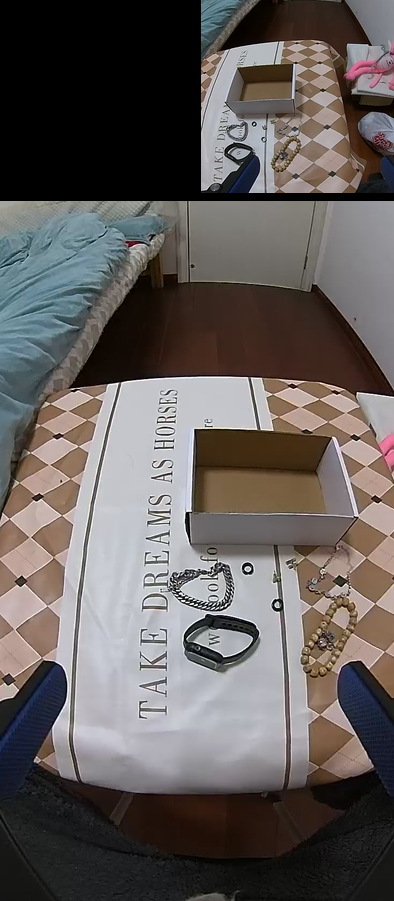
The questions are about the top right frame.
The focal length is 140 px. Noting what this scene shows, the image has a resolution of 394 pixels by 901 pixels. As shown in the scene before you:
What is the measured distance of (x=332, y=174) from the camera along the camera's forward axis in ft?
0.923

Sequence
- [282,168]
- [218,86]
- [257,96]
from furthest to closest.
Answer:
[218,86] → [257,96] → [282,168]

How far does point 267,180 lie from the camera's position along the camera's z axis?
29.1 centimetres

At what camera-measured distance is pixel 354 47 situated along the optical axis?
905 millimetres

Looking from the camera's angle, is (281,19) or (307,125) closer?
(307,125)

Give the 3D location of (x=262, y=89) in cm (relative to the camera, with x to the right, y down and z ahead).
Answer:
(-10.6, -2.2, 43.4)

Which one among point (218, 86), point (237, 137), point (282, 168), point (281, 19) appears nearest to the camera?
point (282, 168)

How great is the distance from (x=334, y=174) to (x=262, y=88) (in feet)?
1.028

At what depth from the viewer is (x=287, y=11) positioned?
172.3cm

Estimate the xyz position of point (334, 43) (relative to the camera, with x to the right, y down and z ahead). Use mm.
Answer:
(325, -504, 1268)

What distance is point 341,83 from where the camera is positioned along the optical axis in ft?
3.226

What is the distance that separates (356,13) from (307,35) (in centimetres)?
74.7

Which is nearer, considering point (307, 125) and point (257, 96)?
point (307, 125)

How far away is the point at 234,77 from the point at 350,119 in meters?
0.710

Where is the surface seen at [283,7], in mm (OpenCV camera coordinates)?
(-249, -1298, 1815)

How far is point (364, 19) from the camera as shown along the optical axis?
48.63 inches

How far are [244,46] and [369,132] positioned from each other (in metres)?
0.734

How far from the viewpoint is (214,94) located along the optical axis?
43.8 centimetres

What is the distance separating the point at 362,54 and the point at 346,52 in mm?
351

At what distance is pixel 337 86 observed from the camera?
0.431 metres

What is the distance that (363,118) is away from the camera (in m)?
0.768

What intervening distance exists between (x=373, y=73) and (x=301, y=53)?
53.8 centimetres

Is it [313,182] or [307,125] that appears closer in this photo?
[313,182]
